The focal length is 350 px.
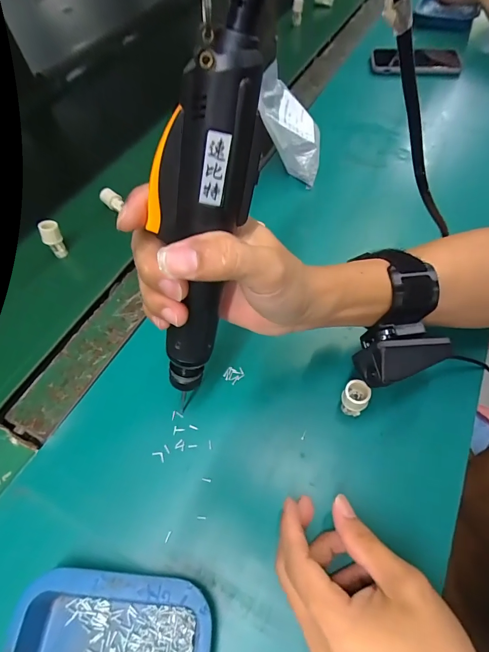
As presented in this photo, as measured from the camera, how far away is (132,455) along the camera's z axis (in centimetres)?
28.4

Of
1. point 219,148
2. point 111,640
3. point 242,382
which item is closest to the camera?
point 219,148

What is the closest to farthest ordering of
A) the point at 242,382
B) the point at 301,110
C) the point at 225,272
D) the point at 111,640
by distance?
1. the point at 225,272
2. the point at 111,640
3. the point at 242,382
4. the point at 301,110

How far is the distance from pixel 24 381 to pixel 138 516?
0.530 ft

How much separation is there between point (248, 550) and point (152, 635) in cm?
7.6

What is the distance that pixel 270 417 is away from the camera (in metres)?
0.30

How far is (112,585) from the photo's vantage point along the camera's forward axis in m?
0.22

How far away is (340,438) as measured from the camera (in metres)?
0.29

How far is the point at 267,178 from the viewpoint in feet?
1.58

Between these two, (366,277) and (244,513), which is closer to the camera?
(366,277)

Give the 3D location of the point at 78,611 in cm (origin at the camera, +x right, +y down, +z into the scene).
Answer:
(-10.9, 18.6, 23.1)

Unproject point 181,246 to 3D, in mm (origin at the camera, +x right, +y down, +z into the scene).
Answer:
(-29, -37, 165)

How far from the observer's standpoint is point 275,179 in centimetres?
48.0

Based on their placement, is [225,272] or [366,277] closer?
[225,272]

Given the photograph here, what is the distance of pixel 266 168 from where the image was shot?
473 mm

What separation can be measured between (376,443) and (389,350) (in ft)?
0.29

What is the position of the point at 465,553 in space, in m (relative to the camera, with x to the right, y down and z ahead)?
(0.184, 0.189, 0.294)

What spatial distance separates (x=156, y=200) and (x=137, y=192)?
0.01m

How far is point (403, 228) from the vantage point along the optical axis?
55.7cm

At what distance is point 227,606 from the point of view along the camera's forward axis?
0.770 ft

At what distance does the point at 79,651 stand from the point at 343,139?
1.963ft

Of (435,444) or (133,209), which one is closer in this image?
(133,209)

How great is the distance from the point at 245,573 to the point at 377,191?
1.587 ft
